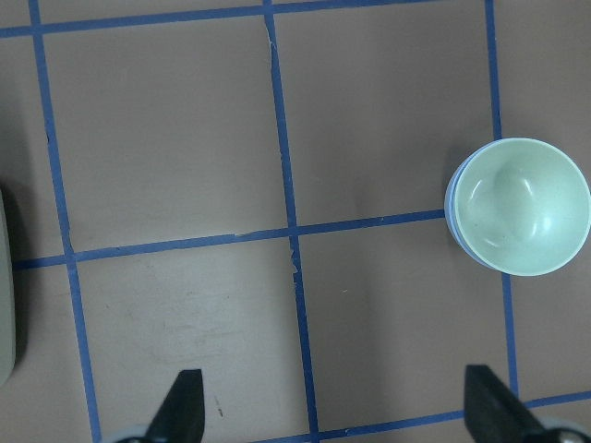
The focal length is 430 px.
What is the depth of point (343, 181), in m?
0.47
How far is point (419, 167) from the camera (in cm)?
47.9
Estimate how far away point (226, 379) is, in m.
0.48
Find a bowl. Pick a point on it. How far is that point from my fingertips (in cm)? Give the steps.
Where the fingertips would meet: pixel (331, 376), depth ≈ 16.0 cm
Bowl: pixel (518, 197), depth ≈ 47.4 cm
Ahead = object depth − fingertip depth = 47.4 − 16.0 = 31.4 cm
Right of the fingertips ≈ 23.1 cm
Down from the fingertips ≈ -8.4 cm
Total distance = √(ahead² + right² + down²) = √(31.4² + 23.1² + (-8.4)²) = 39.9 cm
